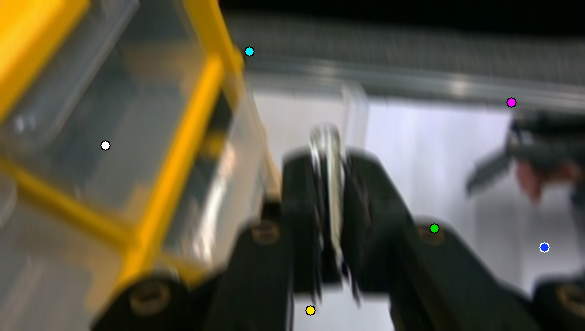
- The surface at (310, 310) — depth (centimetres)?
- Looks like 32.5 cm.
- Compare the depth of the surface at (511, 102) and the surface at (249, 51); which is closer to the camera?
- The nearer one is the surface at (511, 102).
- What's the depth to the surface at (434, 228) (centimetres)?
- Looks like 7.2 cm.
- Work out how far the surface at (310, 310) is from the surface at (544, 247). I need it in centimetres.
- It comes to 24.4 cm.
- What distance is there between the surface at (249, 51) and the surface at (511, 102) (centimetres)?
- roughly 103.2 cm
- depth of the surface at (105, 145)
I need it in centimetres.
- I'd say 13.4 cm.
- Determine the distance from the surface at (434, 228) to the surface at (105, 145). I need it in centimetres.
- 12.5 cm or so.
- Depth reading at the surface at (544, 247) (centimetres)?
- 32.6 cm, roughly.
